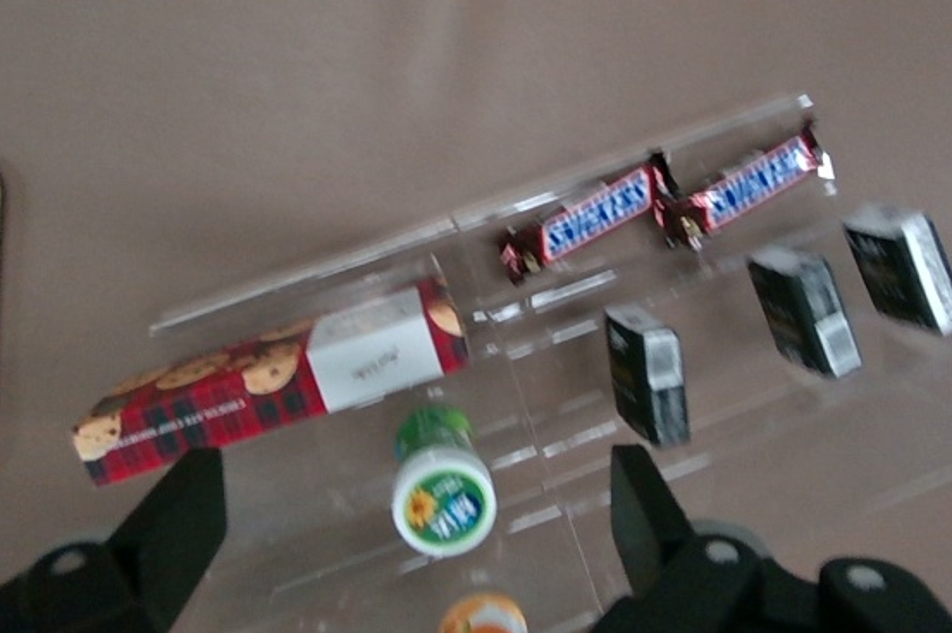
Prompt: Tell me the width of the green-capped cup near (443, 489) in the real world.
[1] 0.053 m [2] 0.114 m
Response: [1]

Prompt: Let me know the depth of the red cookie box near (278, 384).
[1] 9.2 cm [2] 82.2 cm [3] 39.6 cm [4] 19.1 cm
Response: [3]

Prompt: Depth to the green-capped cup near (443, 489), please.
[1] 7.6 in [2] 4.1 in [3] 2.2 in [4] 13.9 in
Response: [4]

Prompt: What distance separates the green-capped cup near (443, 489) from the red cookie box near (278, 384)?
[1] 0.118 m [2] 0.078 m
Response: [1]

